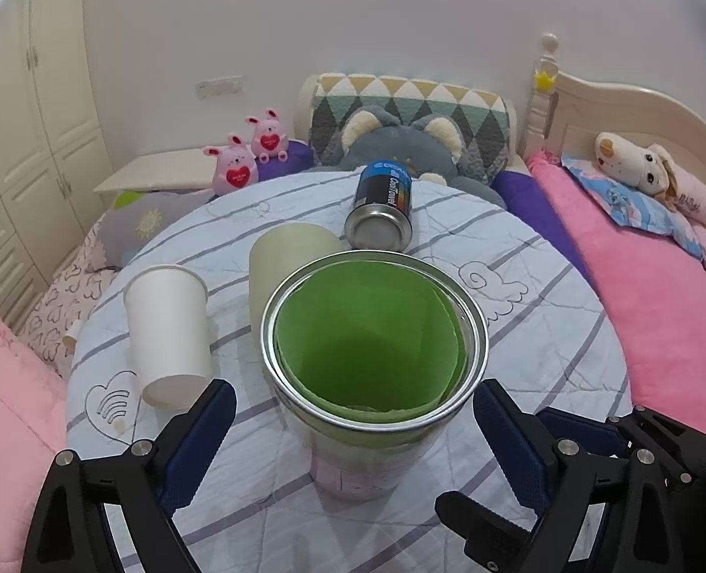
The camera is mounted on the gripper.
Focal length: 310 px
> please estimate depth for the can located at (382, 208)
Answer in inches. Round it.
11 inches
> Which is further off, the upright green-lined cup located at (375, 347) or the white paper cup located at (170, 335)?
The white paper cup
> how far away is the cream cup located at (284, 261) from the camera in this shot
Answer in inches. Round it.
8 inches
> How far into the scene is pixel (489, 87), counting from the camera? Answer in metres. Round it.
0.91 metres
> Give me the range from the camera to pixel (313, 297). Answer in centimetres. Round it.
11 centimetres
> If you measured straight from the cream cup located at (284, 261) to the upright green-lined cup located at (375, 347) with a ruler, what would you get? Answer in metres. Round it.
0.11 metres
